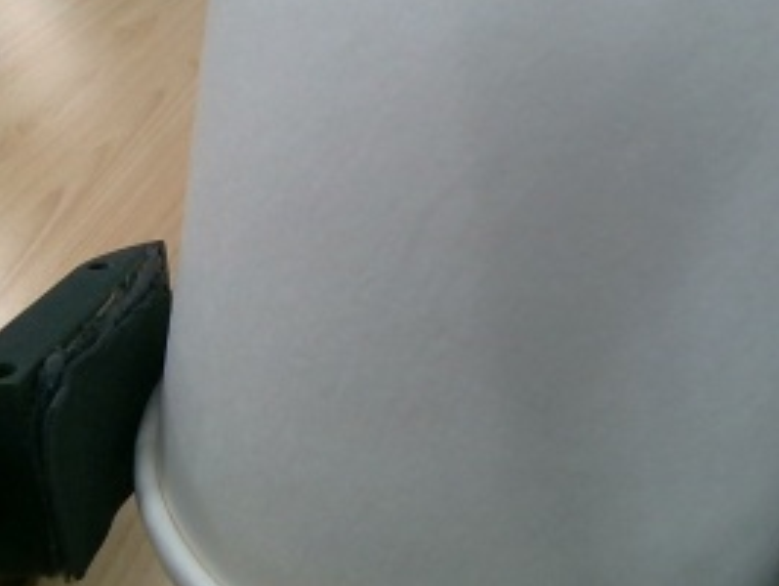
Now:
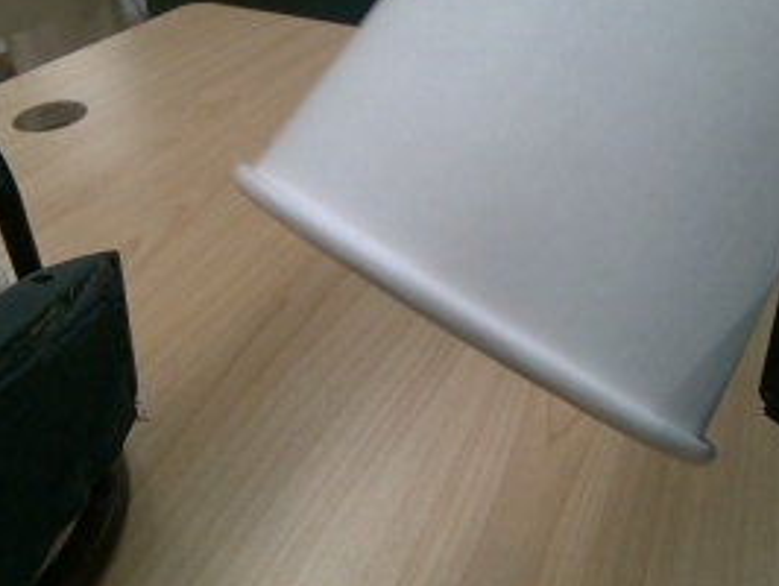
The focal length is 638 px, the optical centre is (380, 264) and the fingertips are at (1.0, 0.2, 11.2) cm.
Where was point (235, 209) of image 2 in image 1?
[162, 139]
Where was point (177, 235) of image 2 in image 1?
[102, 178]
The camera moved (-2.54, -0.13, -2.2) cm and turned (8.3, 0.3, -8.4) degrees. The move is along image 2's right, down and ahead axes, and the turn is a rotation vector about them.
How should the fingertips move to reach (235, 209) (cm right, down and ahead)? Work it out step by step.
In image 1: (162, 139)
Lens distortion: small
Corrected for the turn = (162, 139) rotated by (-8.3, -0.3, 8.4) degrees = (176, 203)
Shift in x = 176 - 235 = -59 px
Pixels from centre = 176 - 380 = -204 px
Depth = (focal length * move right - pixels from centre * move ahead) / shift = (638 * (-2.54) - (-204) * (-2.2)) / (-59) = (-1620.52 - 448.8) / (-59) = -2069.32 / (-59) = 35.1 cm
Right of the camera = (x - centre x) * depth / focal length = (235 - 380) * 35.1 / 638 = -8.0 cm
Down from the camera = (y - centre y) * depth / focal length = (209 - 264) * 35.1 / 638 = -3.0 cm
From the fingertips = (right, down, depth) - fingertips = (-8.0, -3.0, 35.1) - (1.0, 0.2, 11.2) = (-9.0, -3.2, 23.9) cm
Between the fingers? no
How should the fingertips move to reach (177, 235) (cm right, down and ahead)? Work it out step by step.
In image 1: (102, 178)
Lens distortion: small
Corrected for the turn = (102, 178) rotated by (-8.3, -0.3, 8.4) degrees = (110, 231)
Shift in x = 110 - 177 = -67 px
Pixels from centre = 110 - 380 = -270 px
Depth = (focal length * move right - pixels from centre * move ahead) / shift = (638 * (-2.54) - (-270) * (-2.2)) / (-67) = (-1620.52 - 594) / (-67) = -2214.52 / (-67) = 33.1 cm
Right of the camera = (x - centre x) * depth / focal length = (177 - 380) * 33.1 / 638 = -10.5 cm
Down from the camera = (y - centre y) * depth / focal length = (235 - 264) * 33.1 / 638 = -1.5 cm
From the fingertips = (right, down, depth) - fingertips = (-10.5, -1.5, 33.1) - (1.0, 0.2, 11.2) = (-11.5, -1.7, 21.9) cm
Between the fingers? no
